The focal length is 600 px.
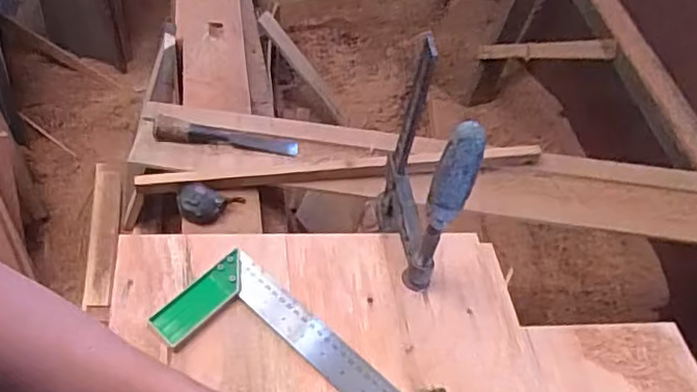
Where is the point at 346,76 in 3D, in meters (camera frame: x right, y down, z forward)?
(-0.012, -0.384, 1.950)

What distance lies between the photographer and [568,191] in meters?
1.143

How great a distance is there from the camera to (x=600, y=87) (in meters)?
2.081

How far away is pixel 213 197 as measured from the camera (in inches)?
37.94

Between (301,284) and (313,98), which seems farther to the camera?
(313,98)

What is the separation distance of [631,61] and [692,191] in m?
0.475

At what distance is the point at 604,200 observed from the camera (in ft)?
3.748

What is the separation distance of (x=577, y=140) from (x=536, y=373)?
167.7cm

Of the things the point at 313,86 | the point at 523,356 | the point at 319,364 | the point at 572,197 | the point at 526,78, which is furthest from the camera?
the point at 526,78

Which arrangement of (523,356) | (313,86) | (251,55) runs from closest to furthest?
(523,356) → (251,55) → (313,86)

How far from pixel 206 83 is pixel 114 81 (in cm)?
97.1

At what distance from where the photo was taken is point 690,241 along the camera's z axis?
1.154 meters

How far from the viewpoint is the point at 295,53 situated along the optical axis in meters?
1.739

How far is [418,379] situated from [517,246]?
4.585 ft

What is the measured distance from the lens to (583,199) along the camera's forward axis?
113.9 cm

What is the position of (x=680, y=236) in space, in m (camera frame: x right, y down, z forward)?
(0.559, 0.070, 1.135)

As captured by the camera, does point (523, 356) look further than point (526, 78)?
No

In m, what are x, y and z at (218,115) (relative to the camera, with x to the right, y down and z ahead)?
(-0.247, -0.152, 1.111)

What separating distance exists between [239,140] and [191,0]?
546 mm

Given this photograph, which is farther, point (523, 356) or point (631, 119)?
point (631, 119)

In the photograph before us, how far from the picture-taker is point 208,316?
587 millimetres

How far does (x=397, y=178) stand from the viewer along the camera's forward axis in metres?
0.722

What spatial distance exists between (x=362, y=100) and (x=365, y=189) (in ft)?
3.098
